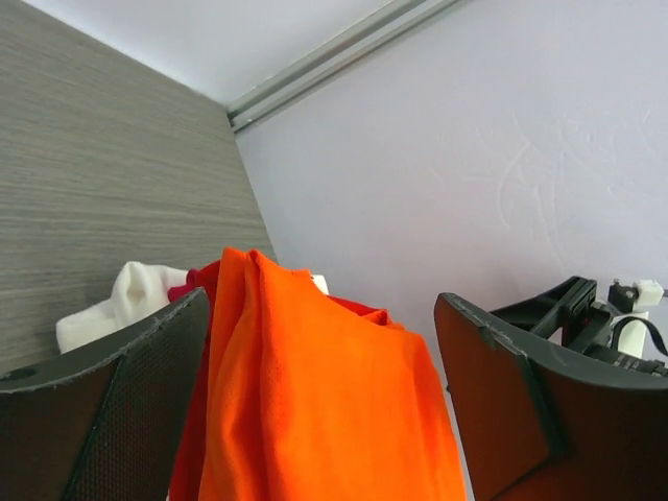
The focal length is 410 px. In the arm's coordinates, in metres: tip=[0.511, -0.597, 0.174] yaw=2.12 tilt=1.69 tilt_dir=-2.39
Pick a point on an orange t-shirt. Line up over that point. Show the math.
Orange t-shirt: at (326, 406)
Going straight down, the gripper lands at: (73, 413)
Gap right in the image ≈ 0.065 m
Gap up in the image ≈ 0.007 m
Image right, in the arm's axes = (cos(yaw), sin(yaw)) = (cos(2.12), sin(2.12)) = (-0.522, 0.853)
Image up, in the arm's axes = (-sin(yaw), cos(yaw)) = (-0.853, -0.522)
Move = gap right × image right + gap up × image up = 0.065 × (-0.522, 0.853) + 0.007 × (-0.853, -0.522) = (-0.040, 0.052) m
Target = tip + move = (0.511, -0.597) + (-0.040, 0.052) = (0.471, -0.545) m
Distance to move = √((-0.040)² + 0.052²) = 0.066 m
Lined up before the move (within 0.02 m)? 0.066 ≥ 0.02, so no
